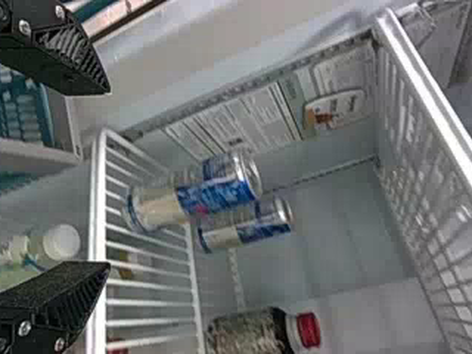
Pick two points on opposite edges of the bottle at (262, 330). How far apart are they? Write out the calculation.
Physical size ≈ 13.0 cm
Edges: (207, 330), (319, 330)
Size in pixels = 319 - 207 = 112 px
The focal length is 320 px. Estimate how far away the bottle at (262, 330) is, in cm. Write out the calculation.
Depth = focal length * physical size / size in pixels = 320 * 13.0 / 112 = 37.1 cm
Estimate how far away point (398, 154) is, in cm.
36.2
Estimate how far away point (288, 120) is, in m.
0.396
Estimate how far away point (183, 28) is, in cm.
26.8
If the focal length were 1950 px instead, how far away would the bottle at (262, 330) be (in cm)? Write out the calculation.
Depth = focal length * physical size / size in pixels = 1950 * 13.0 / 112 = 226.3 cm
